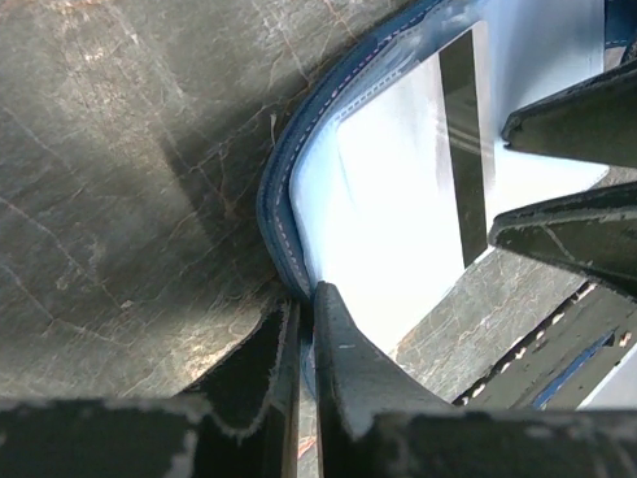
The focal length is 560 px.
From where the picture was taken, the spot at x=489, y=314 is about 244 millimeters away.
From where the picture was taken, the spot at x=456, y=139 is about 165 millimeters away.
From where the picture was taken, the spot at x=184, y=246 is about 126 millimeters away.
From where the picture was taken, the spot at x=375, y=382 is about 83 millimeters away.
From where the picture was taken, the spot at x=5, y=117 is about 92 millimeters away.
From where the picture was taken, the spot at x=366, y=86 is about 135 millimeters away.
